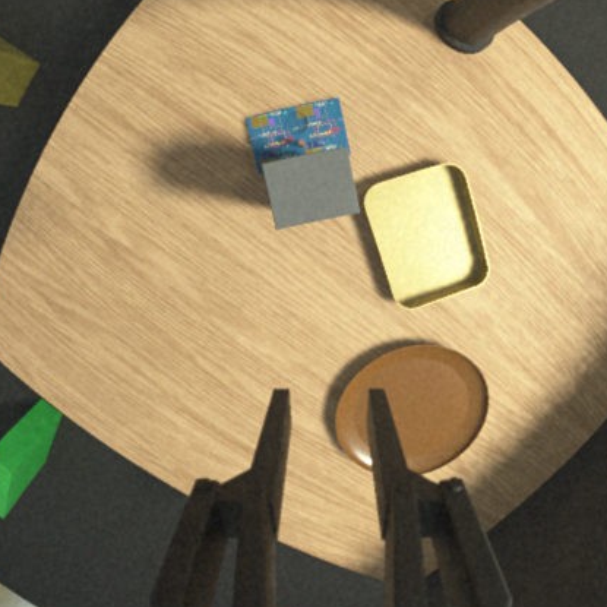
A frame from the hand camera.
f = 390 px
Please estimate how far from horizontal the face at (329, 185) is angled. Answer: Approximately 0°
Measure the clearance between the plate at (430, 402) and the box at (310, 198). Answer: Approximately 23 centimeters
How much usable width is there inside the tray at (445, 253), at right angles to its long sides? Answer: Approximately 15 centimeters
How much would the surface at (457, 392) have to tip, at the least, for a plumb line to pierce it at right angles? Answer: Approximately 0°
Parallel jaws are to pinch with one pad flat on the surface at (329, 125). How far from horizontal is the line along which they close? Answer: Approximately 90°
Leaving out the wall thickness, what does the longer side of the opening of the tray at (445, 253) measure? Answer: Approximately 18 centimeters
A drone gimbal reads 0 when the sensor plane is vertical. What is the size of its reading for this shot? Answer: Approximately 73°
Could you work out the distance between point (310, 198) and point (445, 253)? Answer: Approximately 30 centimeters
